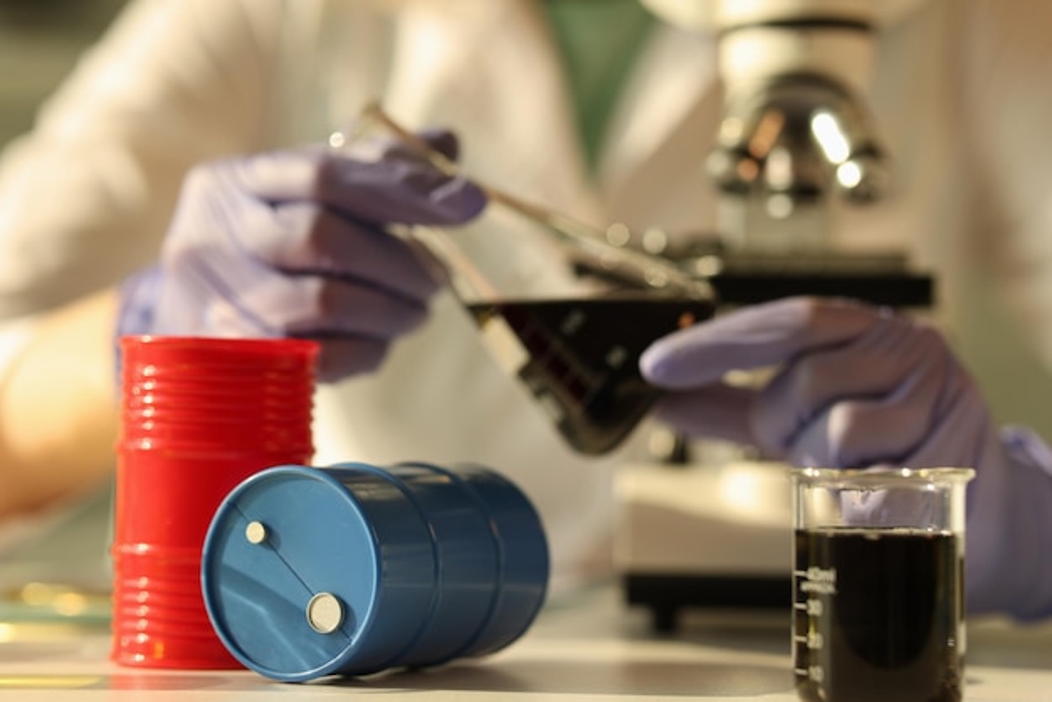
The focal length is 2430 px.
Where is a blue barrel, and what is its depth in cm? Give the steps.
Position in the image: (370, 568)
Opposite edges: (202, 581), (545, 555)
Size in the image = sqrt((545 - 202)^2 + (581 - 555)^2) = 344 px
Actual size: about 8.8 cm
Distance = focal length * actual size / size in the image = 2430 * 8.8 / 344 = 62.2 cm
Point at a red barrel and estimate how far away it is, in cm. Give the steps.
Position in the image: (192, 474)
Opposite edges: (138, 665), (236, 340)
Size in the image = sqrt((236 - 138)^2 + (665 - 340)^2) = 339 px
Actual size: about 9.0 cm
Distance = focal length * actual size / size in the image = 2430 * 9.0 / 339 = 64.5 cm
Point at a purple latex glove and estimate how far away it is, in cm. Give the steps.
Position in the image: (303, 252)
Opposite edges: (125, 293), (484, 205)
Size in the image = sqrt((484 - 125)^2 + (293 - 205)^2) = 370 px
Actual size: about 11.9 cm
Distance = focal length * actual size / size in the image = 2430 * 11.9 / 370 = 78.2 cm
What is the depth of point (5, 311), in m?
1.04
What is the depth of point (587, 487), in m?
1.05
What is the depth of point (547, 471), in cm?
104.0
